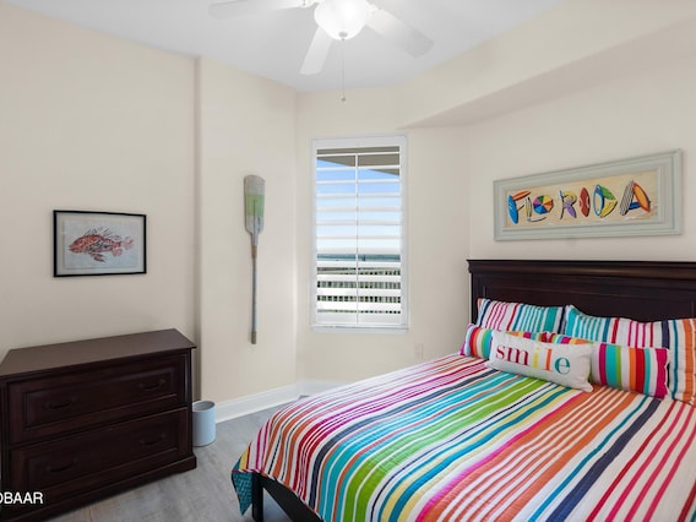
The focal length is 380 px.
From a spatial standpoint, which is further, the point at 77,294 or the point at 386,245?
the point at 386,245

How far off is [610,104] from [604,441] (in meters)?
2.06

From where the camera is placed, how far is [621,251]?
2.47m

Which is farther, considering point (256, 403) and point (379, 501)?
point (256, 403)

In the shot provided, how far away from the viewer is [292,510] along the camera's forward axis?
5.57 ft

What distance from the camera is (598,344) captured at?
217 centimetres

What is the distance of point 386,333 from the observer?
135 inches

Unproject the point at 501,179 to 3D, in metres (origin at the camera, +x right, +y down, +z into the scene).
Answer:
(1.22, -0.65, 3.09)

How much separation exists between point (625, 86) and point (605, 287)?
1.25 m

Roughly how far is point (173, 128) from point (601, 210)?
305 cm

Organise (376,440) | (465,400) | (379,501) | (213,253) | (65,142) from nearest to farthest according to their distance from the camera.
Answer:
(379,501), (376,440), (465,400), (65,142), (213,253)

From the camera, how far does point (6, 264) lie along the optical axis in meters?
2.22

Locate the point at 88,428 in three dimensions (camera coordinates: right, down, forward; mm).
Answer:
(-1385, 894, 1996)

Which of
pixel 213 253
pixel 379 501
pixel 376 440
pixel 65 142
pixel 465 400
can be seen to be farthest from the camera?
pixel 213 253

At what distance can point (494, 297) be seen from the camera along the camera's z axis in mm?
3020

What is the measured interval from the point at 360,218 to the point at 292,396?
5.65ft

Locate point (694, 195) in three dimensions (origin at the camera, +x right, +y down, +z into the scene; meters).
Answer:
(1.92, -0.36, 2.19)

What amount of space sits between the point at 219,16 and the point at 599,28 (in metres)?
2.00

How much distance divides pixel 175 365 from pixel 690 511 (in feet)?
7.73

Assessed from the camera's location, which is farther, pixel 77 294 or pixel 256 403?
pixel 256 403

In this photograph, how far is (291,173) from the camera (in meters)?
3.45

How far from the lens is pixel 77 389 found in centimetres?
197

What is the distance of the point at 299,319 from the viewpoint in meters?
3.53
